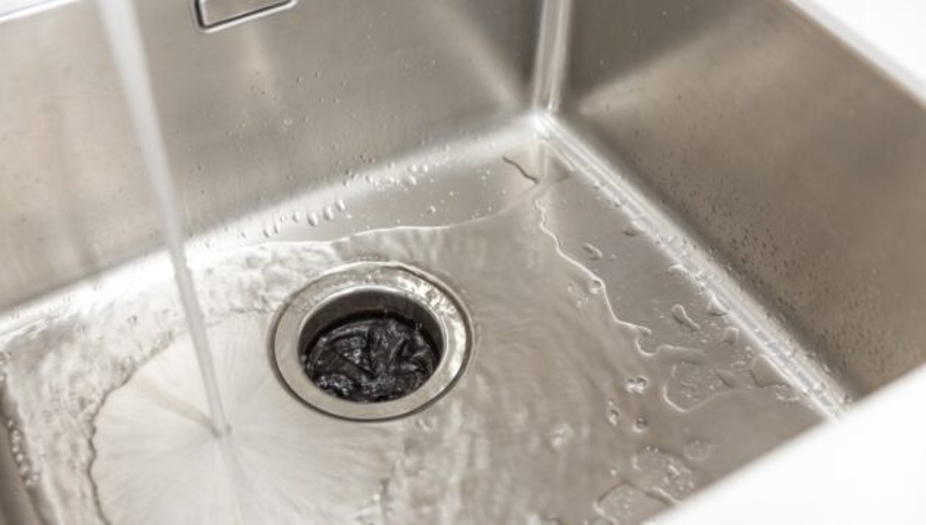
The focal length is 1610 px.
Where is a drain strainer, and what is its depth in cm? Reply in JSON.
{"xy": [371, 341], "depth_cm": 92.8}
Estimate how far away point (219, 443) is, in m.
0.87
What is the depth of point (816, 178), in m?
0.85
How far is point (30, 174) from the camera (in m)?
0.87
